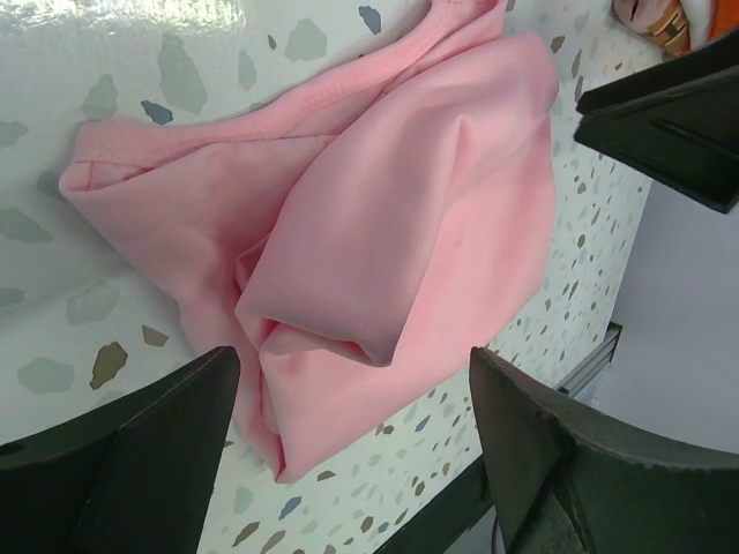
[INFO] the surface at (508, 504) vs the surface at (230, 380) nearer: The surface at (508, 504)
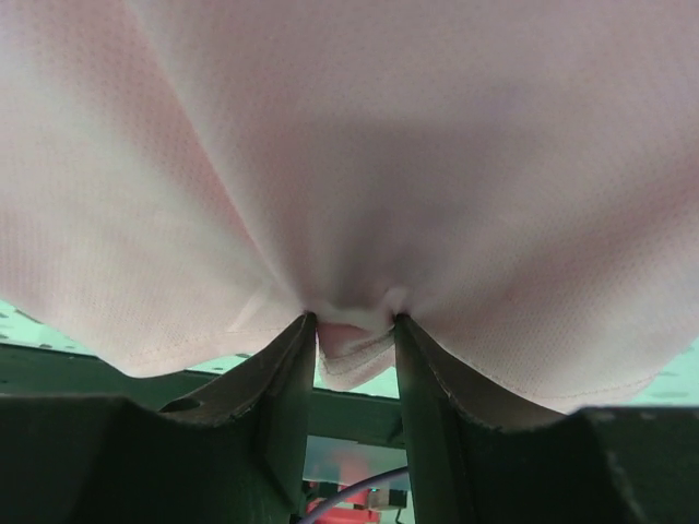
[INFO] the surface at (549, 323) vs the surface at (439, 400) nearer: The surface at (439, 400)
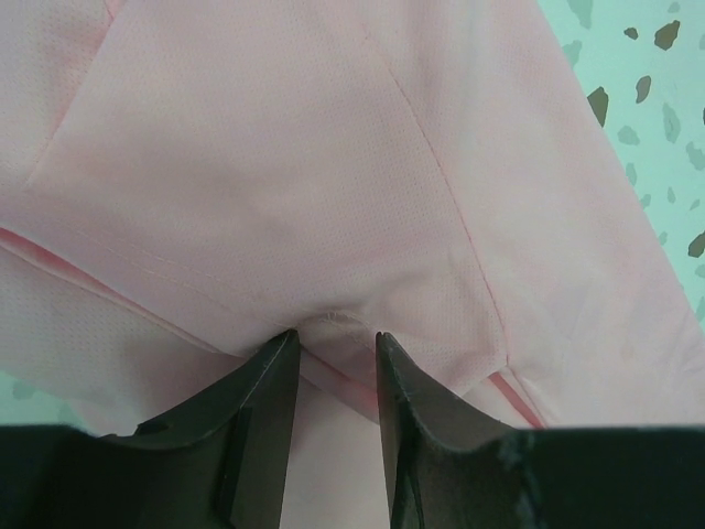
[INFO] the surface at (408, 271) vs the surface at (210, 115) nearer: The surface at (210, 115)
